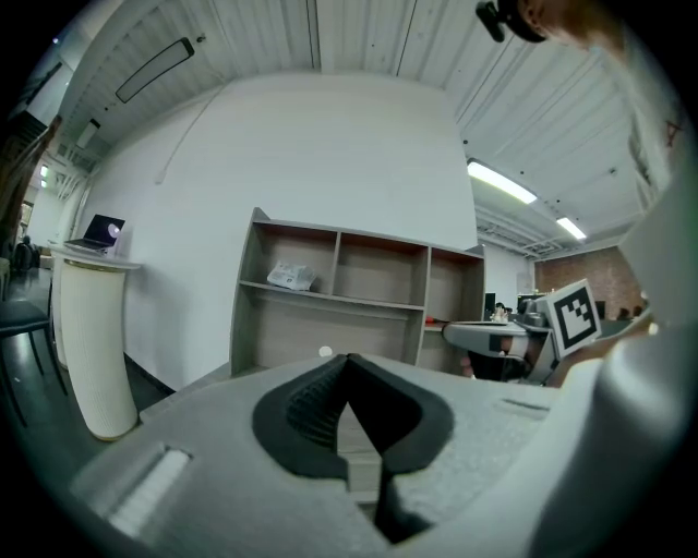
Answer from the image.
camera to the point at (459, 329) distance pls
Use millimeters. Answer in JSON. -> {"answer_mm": 178}
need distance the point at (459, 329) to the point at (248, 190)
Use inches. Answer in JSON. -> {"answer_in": 31.0}
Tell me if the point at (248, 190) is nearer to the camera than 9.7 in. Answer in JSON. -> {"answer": false}
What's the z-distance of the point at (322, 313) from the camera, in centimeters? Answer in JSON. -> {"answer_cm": 53.3}
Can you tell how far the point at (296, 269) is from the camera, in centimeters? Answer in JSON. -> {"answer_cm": 46.9}
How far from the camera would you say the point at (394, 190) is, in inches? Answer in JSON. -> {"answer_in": 23.6}
